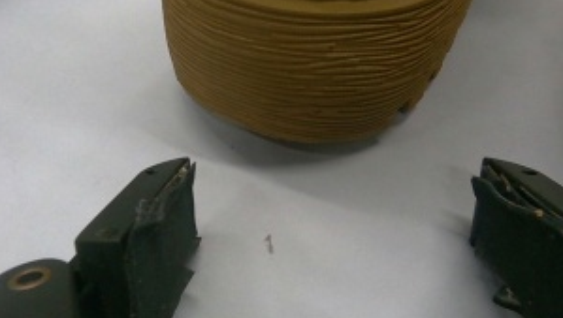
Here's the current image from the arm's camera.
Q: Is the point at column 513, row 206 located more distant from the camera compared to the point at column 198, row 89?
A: No.
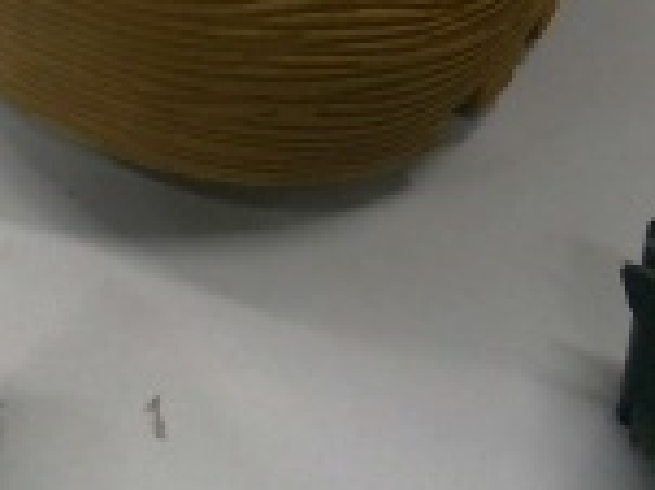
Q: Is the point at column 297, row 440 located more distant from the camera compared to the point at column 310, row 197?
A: No.
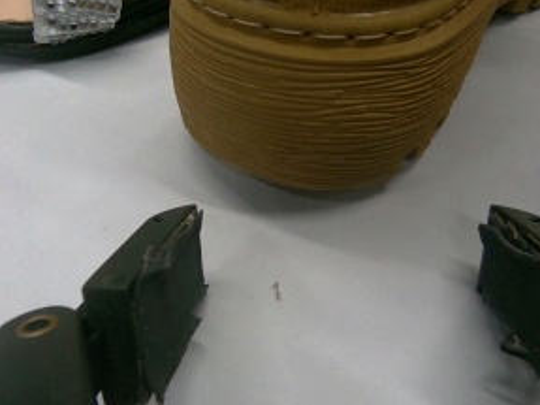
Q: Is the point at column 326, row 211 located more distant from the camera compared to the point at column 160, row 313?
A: Yes.
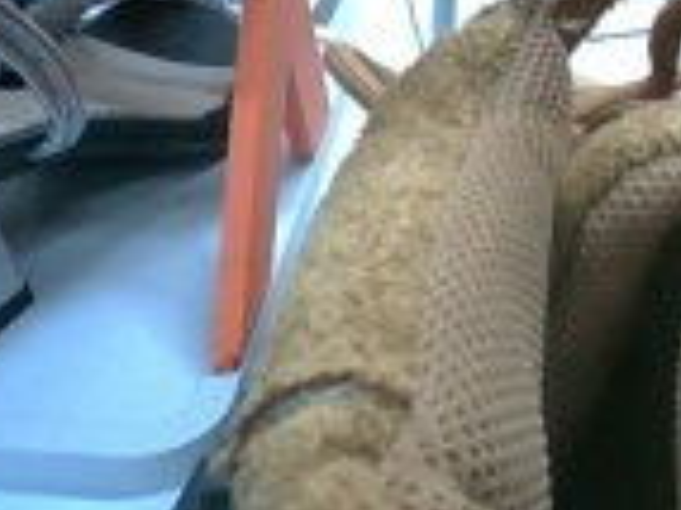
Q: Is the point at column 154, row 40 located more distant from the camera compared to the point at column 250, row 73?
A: Yes.
